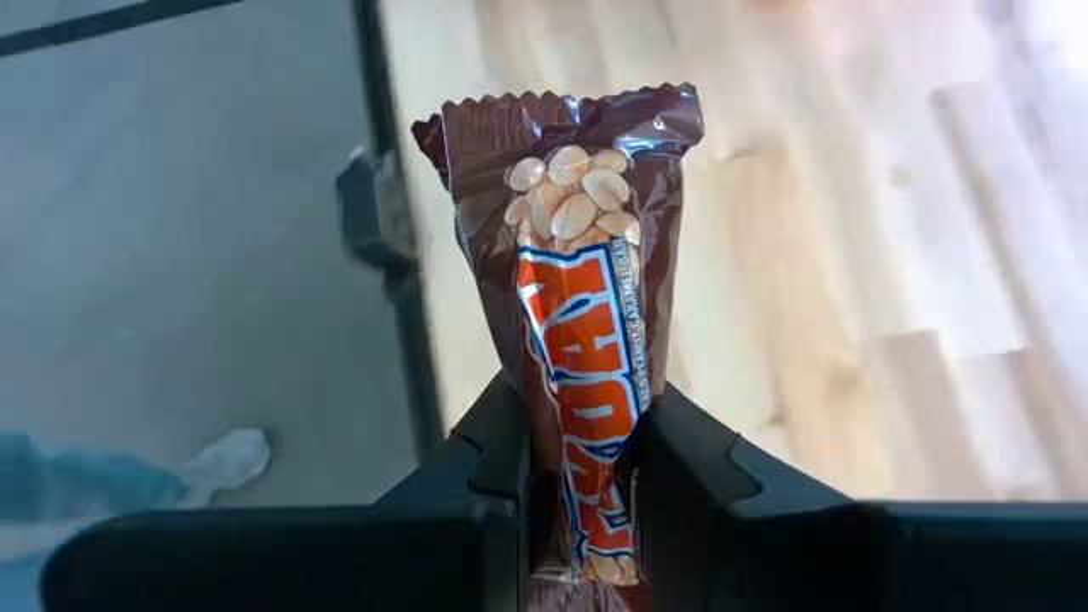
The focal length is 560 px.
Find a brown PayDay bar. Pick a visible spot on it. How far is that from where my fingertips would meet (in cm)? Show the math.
Where the fingertips would meet: pixel (594, 398), depth ≈ 10.9 cm
Brown PayDay bar: pixel (556, 164), depth ≈ 7.8 cm
Forward = object depth − fingertip depth = 7.8 − 10.9 = -3.1 cm
Right of the fingertips ≈ -0.8 cm
Down from the fingertips ≈ -3.8 cm
Distance = √(forward² + right² + down²) = √((-3.1)² + (-0.8)² + (-3.8)²) = 5.0 cm
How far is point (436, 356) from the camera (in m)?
0.328
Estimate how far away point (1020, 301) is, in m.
0.296
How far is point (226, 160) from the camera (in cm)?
37.2
